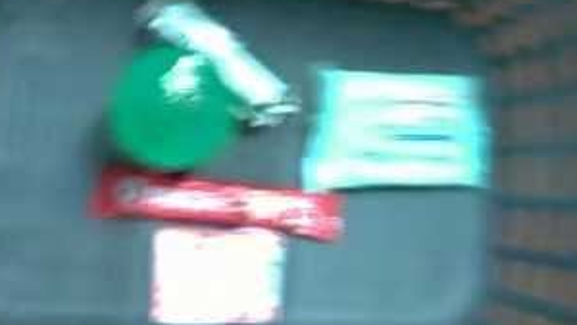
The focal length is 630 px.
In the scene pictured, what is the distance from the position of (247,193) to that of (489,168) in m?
0.172

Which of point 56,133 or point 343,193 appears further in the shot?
point 343,193

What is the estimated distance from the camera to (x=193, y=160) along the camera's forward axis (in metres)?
0.324

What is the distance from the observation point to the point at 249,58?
1.364 ft

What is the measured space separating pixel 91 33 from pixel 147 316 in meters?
0.181

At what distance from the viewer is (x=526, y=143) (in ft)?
1.332

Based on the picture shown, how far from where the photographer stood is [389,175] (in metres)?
0.431

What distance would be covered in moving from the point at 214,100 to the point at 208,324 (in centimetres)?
15.0

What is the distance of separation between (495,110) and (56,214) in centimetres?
29.9

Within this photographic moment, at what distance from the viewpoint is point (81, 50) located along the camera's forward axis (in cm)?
39.4

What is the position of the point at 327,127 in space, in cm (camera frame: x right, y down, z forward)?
(2.7, -2.4, 42.4)

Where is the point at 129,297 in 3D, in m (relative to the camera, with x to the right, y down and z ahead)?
(-0.097, 0.081, 0.390)

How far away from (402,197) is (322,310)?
9.4 centimetres

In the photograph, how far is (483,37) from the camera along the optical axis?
0.435m

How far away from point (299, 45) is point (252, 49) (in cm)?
3.2

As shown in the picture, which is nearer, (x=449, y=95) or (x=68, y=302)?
(x=68, y=302)

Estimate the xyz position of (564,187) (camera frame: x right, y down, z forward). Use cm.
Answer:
(16.5, 1.4, 37.5)

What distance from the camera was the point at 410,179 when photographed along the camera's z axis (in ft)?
1.426

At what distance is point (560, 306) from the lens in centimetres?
37.0

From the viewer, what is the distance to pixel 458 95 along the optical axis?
17.46 inches
